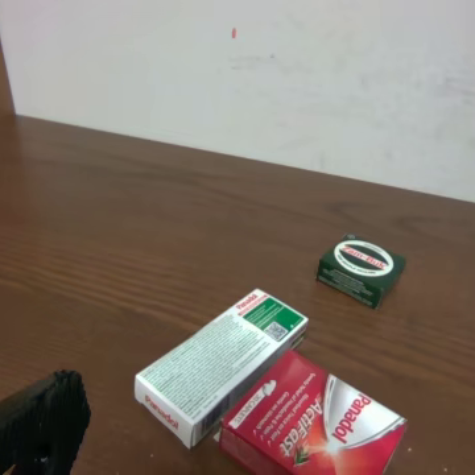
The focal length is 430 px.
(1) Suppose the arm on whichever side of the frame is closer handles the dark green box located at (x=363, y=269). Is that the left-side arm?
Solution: No
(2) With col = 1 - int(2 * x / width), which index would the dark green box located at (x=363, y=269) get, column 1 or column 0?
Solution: Column 0
